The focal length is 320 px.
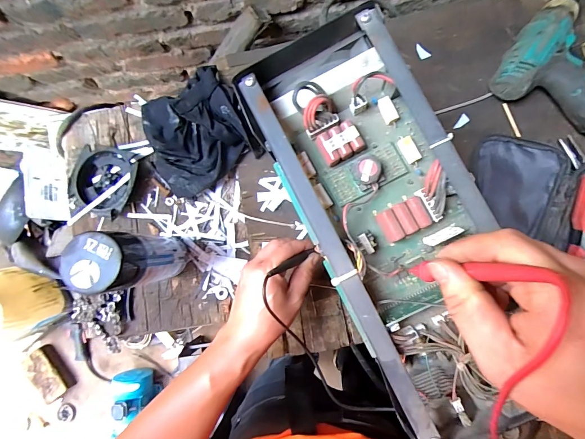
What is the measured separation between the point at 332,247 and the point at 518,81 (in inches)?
14.53

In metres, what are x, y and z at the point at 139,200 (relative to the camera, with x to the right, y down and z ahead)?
(-0.230, -0.029, 0.479)

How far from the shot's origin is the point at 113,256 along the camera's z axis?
290mm

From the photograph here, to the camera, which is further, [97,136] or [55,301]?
[55,301]

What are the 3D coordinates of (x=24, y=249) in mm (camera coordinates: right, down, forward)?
(-976, 110, 1164)

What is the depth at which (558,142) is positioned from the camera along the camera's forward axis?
43.6 cm

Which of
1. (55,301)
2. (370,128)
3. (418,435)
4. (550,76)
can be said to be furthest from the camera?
(55,301)

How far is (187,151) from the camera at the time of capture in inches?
17.75

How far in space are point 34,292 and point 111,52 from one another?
0.907 meters

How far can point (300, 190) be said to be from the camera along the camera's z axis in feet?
0.806

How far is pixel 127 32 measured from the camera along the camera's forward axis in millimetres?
603

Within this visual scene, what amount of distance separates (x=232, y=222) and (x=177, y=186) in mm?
94

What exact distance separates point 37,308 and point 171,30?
3.507 ft

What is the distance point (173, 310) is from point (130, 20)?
1.710 ft

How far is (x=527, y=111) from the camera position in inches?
17.65

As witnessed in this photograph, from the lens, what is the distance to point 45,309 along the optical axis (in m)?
1.152

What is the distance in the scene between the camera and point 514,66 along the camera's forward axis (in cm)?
41.2

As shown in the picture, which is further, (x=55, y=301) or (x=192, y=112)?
(x=55, y=301)

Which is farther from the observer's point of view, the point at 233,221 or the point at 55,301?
the point at 55,301

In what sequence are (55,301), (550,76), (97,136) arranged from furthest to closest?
(55,301) → (97,136) → (550,76)

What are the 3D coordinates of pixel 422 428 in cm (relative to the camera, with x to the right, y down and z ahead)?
(9.4, 15.1, 23.1)

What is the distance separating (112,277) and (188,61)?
1.970 ft

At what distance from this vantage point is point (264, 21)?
0.576m
